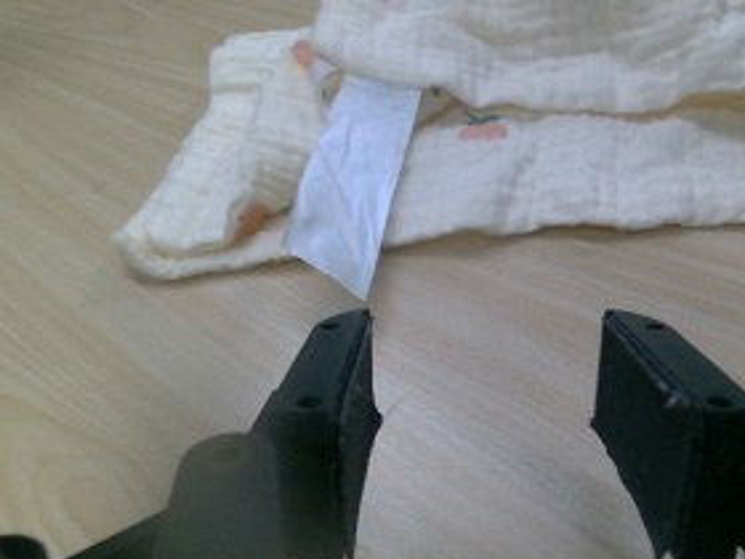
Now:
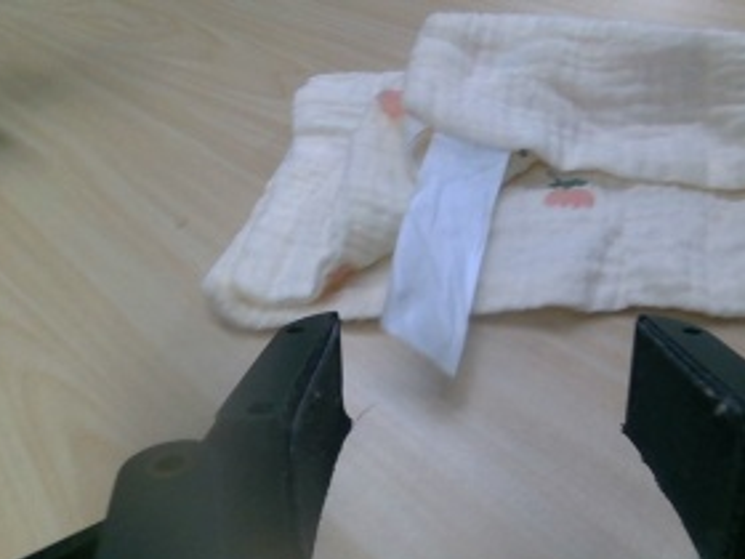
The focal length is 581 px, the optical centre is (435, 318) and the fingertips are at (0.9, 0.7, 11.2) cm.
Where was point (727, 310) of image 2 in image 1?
[635, 221]
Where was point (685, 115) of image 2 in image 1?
[592, 44]
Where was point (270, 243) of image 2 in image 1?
[184, 194]
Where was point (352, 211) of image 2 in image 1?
[261, 152]
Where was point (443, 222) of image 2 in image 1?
[354, 158]
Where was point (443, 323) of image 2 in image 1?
[351, 249]
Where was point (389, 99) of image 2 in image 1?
[303, 50]
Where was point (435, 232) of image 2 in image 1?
[345, 167]
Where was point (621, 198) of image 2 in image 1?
[533, 128]
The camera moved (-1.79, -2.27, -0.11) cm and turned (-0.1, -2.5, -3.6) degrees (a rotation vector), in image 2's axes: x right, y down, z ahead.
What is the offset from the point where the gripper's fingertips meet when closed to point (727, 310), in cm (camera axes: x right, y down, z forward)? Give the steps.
Match in image 1: (635, 221)
Lens distortion: small
With the camera's turn undone = (635, 221) rotated by (0.1, 2.5, 3.6) degrees = (670, 232)
Disparity in y = 232 - 310 = -78 px
Pixels from centre = 232 - 318 = -86 px
Depth = (focal length * move down - pixels from centre * move ahead) / disparity = (581 * (-2.27) - (-86) * (-0.11)) / (-78) = (-1318.87 - 9.46) / (-78) = -1328.33 / (-78) = 17.0 cm
Right of the camera = (x - centre x) * depth / focal length = (727 - 435) * 17.0 / 581 = 8.5 cm
Down from the camera = (y - centre y) * depth / focal length = (310 - 318) * 17.0 / 581 = -0.2 cm
Offset = (right, down, depth) - fingertips = (8.5, -0.2, 17.0) - (0.9, 0.7, 11.2) = (7.6, -0.9, 5.8) cm
Would the fingertips close on that exact spot? no
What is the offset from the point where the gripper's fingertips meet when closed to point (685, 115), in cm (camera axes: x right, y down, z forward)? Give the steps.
Match in image 1: (592, 44)
Lens distortion: small
With the camera's turn undone = (592, 44) rotated by (0.1, 2.5, 3.6) degrees = (637, 50)
Disparity in y = 50 - 115 = -65 px
Pixels from centre = 50 - 318 = -268 px
Depth = (focal length * move down - pixels from centre * move ahead) / disparity = (581 * (-2.27) - (-268) * (-0.11)) / (-65) = (-1318.87 - 29.48) / (-65) = -1348.35 / (-65) = 20.7 cm
Right of the camera = (x - centre x) * depth / focal length = (685 - 435) * 20.7 / 581 = 8.9 cm
Down from the camera = (y - centre y) * depth / focal length = (115 - 318) * 20.7 / 581 = -7.2 cm
Offset = (right, down, depth) - fingertips = (8.9, -7.2, 20.7) - (0.9, 0.7, 11.2) = (8.0, -7.9, 9.5) cm
Would the fingertips close on that exact spot? no
